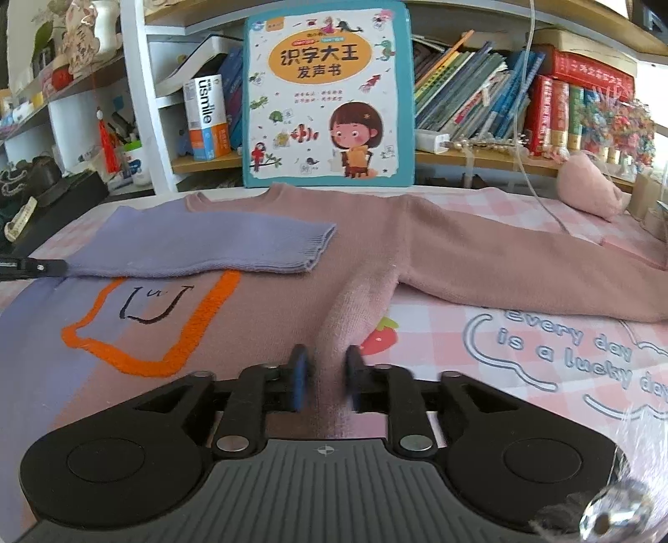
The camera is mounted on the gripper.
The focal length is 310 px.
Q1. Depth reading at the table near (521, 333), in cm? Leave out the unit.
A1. 17.1

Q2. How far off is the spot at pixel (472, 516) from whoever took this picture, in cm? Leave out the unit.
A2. 3.4

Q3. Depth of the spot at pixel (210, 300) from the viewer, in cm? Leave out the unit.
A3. 21.8

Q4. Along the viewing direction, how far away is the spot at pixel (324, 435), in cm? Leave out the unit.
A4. 11.5

